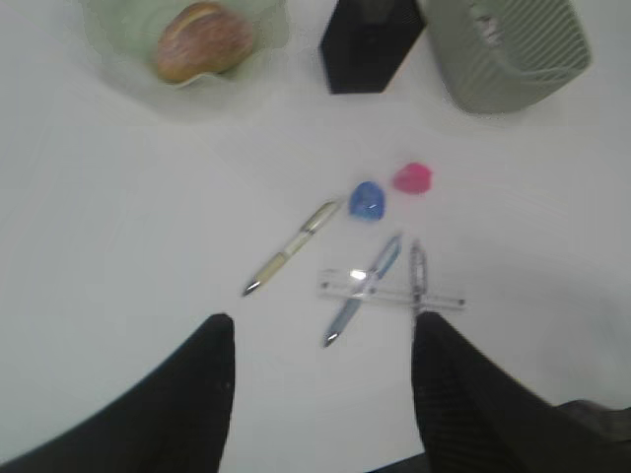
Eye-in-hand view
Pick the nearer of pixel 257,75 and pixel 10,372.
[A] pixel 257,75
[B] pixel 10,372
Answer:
[B] pixel 10,372
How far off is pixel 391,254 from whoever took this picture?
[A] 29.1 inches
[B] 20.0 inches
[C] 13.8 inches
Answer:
[B] 20.0 inches
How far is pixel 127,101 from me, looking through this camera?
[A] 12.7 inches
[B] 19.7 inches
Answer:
[B] 19.7 inches
